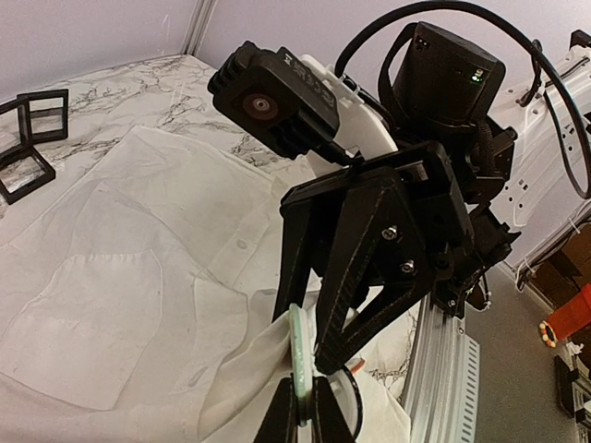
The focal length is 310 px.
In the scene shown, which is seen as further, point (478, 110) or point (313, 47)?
point (313, 47)

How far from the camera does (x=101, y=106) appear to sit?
40.3cm

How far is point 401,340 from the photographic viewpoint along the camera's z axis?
1.182ft

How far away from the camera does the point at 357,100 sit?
0.450 feet

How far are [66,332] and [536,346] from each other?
30.01 inches

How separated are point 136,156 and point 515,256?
805 mm

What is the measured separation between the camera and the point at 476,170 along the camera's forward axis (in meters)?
0.21

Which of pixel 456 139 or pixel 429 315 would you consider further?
pixel 429 315

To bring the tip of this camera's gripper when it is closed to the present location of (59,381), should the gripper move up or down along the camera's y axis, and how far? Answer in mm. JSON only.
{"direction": "down", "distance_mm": 66}

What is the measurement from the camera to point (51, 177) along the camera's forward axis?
0.28m

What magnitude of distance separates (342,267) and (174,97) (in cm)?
52.8

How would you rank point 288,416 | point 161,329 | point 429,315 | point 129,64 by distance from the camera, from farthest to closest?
point 129,64 → point 429,315 → point 161,329 → point 288,416

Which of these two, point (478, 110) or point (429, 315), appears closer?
point (478, 110)

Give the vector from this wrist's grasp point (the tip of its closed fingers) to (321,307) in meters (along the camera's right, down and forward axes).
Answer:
(0.007, -0.023, 0.020)

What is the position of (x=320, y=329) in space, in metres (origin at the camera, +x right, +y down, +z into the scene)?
(0.007, 0.037, 0.109)

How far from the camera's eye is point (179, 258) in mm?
298

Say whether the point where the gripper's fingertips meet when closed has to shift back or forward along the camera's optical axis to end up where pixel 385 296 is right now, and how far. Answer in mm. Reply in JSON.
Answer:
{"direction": "forward", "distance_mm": 46}

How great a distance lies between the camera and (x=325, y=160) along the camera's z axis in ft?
0.54

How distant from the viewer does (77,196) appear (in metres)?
0.29

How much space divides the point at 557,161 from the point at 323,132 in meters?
0.37

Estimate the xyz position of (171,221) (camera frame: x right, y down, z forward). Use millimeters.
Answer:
(-145, -8, 326)

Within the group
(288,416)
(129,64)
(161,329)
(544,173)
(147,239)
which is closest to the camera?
(288,416)

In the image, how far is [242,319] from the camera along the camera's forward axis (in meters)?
0.28

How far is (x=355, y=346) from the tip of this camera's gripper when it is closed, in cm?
3.3

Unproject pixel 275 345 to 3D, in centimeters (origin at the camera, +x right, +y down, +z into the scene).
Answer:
(-1.0, 4.6, 11.7)

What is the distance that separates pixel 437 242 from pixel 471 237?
0.066 ft

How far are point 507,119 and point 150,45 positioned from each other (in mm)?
710
